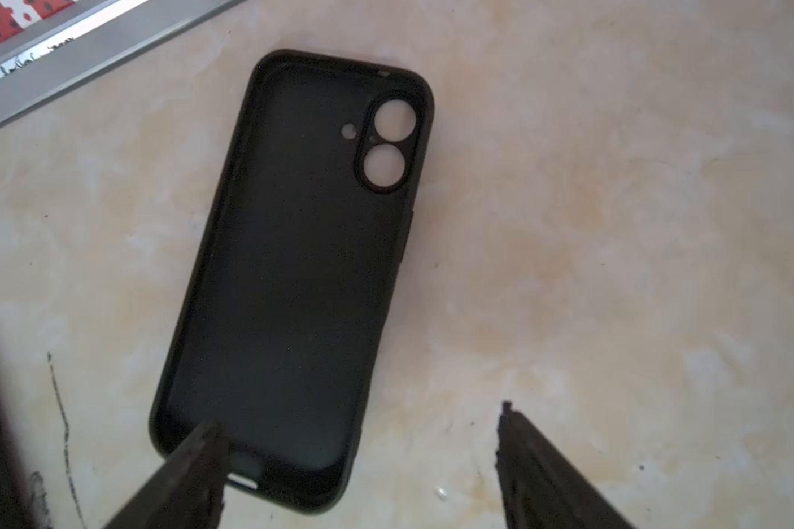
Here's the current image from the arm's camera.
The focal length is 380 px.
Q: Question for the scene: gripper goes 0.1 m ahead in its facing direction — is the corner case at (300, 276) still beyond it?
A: no
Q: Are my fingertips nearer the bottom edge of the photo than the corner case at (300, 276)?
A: Yes.
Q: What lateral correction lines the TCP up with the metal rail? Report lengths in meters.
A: About 0.15 m left, I think.
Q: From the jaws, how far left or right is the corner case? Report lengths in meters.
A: Approximately 0.02 m left.
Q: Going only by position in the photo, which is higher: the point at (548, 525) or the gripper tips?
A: The gripper tips are higher in the photo.
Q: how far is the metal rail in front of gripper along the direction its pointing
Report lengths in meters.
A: The metal rail is 0.14 m ahead.
